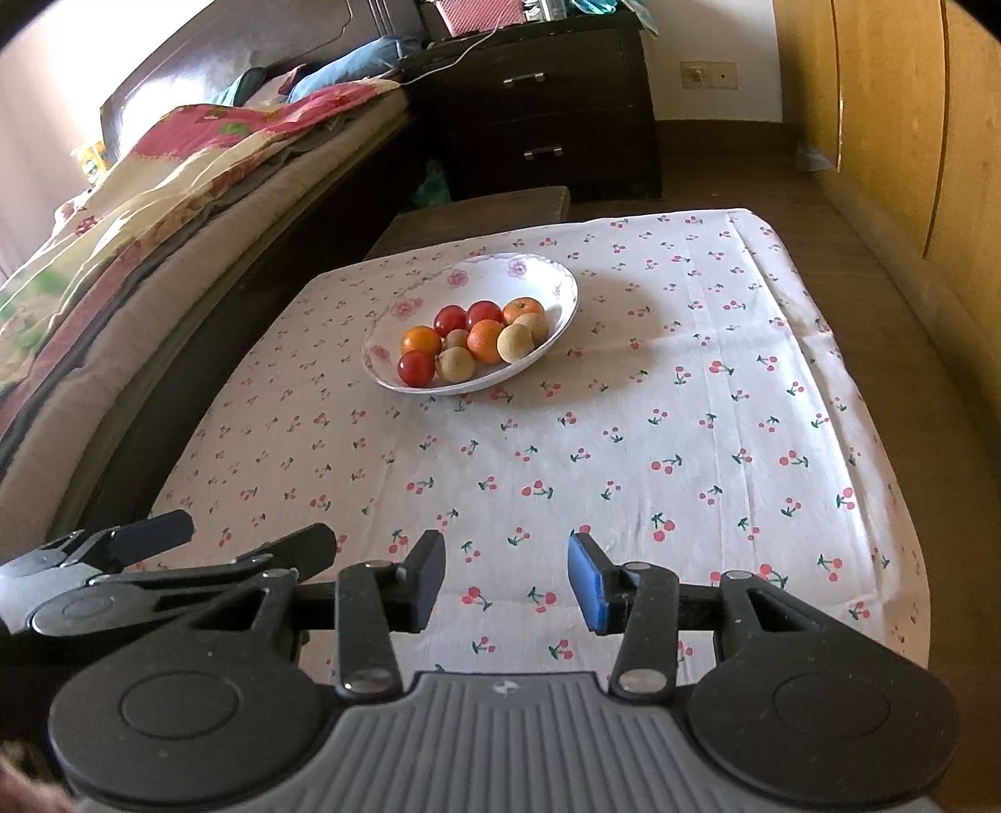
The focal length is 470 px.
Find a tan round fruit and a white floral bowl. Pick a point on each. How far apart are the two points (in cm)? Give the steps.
Tan round fruit: at (516, 343), depth ≈ 32.5 cm
White floral bowl: at (498, 277), depth ≈ 42.9 cm
Offset in the image plane ≈ 8.6 cm
Depth offset = 42.9 - 32.5 = 10.4 cm
Distance = sqrt(offset in the image plane^2 + depth offset^2) = sqrt(8.6^2 + 10.4^2) = 13.5 cm
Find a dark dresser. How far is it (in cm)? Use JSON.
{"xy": [547, 102], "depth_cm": 88.4}
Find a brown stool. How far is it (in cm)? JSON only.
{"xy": [526, 207], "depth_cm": 58.4}
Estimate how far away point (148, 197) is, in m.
0.443
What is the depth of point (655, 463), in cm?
27.7
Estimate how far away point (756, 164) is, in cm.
108.9
